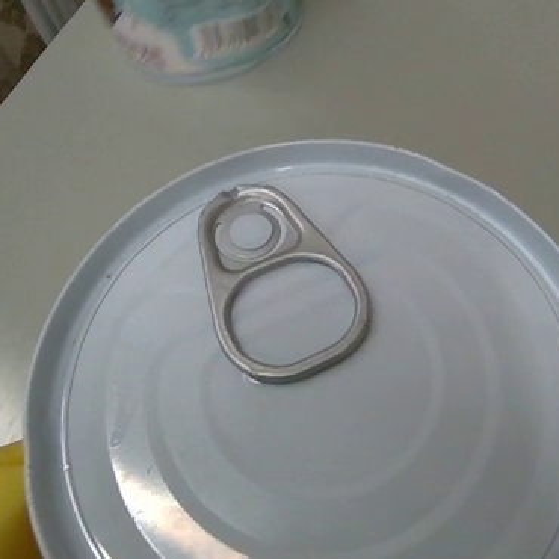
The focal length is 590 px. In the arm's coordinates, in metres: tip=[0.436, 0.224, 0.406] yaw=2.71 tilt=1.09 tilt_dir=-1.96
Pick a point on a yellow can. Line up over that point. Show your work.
Yellow can: pixel (330, 367)
Where the gripper would land: (326, 453)
Offset right in the image: about 0.002 m
Offset up in the image: about 0.004 m
Image right, in the arm's axes = (cos(yaw), sin(yaw)) = (cos(2.71), sin(2.71)) = (-0.908, 0.418)
Image up, in the arm's axes = (-sin(yaw), cos(yaw)) = (-0.418, -0.908)
Move = offset right * image right + offset up * image up = 0.002 * (-0.908, 0.418) + 0.004 * (-0.418, -0.908) = (-0.003, -0.003) m
Target = tip + move = (0.436, 0.224) + (-0.003, -0.003) = (0.433, 0.221) m
Distance to move = sqrt((-0.003)^2 + (-0.003)^2) = 0.004 m
Already lined up (within 0.02 m)? 0.004 < 0.02, so yes
